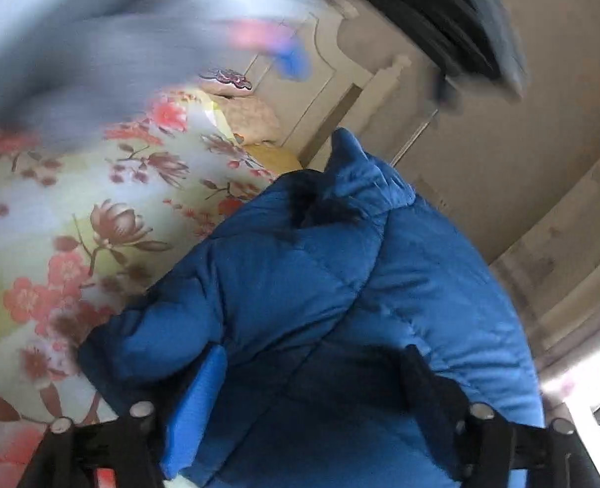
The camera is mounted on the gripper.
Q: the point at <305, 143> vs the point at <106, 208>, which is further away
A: point at <305, 143>
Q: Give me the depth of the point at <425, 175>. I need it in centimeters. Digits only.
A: 100.5
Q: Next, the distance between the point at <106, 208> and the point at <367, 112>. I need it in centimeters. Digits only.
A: 99.0
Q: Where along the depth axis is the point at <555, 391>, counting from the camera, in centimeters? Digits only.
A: 34.8
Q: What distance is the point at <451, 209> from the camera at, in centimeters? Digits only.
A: 100.0
